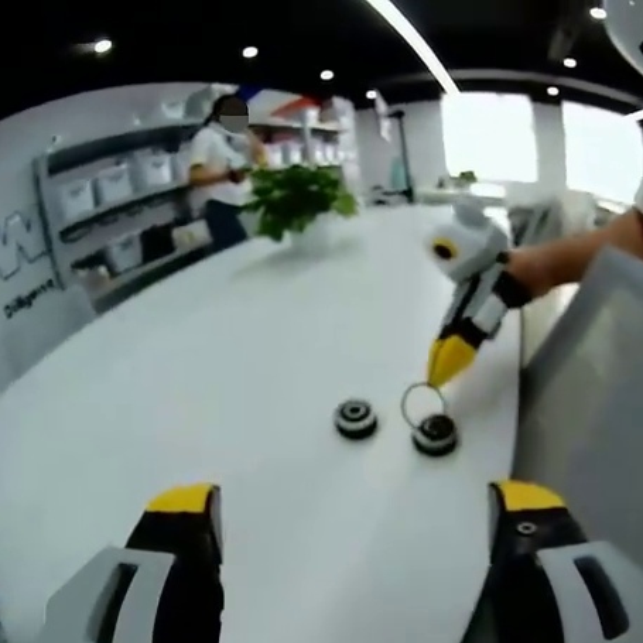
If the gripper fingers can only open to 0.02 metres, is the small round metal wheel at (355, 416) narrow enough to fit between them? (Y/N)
N
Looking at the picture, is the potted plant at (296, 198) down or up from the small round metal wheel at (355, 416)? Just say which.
up
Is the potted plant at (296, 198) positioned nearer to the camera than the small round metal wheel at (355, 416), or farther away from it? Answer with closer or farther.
farther
